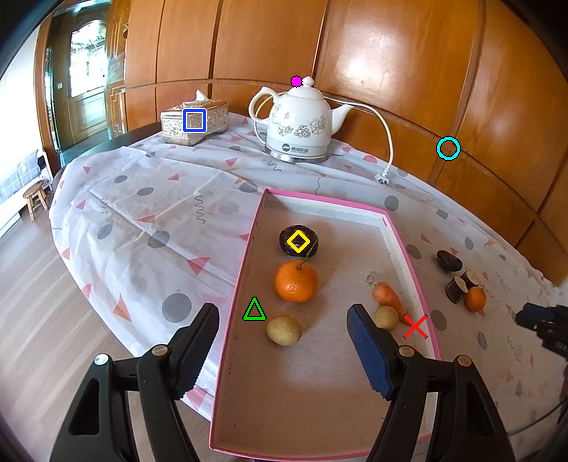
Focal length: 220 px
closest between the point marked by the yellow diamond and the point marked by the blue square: the point marked by the yellow diamond
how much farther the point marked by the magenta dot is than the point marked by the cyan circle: 8.8 cm
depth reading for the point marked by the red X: 19.1 cm
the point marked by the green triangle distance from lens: 19.7 cm
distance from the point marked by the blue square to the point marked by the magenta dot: 29.9 cm
